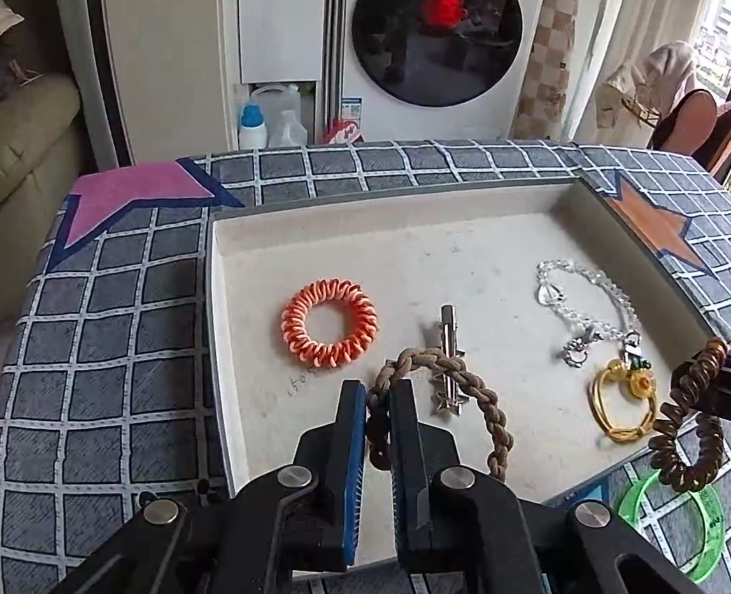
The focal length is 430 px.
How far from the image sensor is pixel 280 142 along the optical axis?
1.088 metres

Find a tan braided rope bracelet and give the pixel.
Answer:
(490, 406)

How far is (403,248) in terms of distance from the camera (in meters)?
0.292

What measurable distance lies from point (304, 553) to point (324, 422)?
14.6 centimetres

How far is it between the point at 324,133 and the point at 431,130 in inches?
13.88

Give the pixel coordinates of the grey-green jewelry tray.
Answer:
(224,364)

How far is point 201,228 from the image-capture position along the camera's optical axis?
11.81 inches

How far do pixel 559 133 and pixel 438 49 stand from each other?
584 mm

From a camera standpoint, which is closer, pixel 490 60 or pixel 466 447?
pixel 466 447

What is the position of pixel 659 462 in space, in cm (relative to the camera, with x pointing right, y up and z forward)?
(10.3, -6.0, 11.9)

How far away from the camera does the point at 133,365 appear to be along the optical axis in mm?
222

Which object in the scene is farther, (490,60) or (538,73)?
(538,73)

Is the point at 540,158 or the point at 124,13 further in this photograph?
the point at 124,13

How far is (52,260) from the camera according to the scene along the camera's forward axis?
26.6 centimetres

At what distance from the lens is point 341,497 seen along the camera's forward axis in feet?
0.234

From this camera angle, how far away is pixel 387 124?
1237 mm

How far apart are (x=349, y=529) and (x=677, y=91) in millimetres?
1147

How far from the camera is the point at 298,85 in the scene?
1156 millimetres

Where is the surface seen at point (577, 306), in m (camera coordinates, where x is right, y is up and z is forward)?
(0.143, -0.007, 0.267)
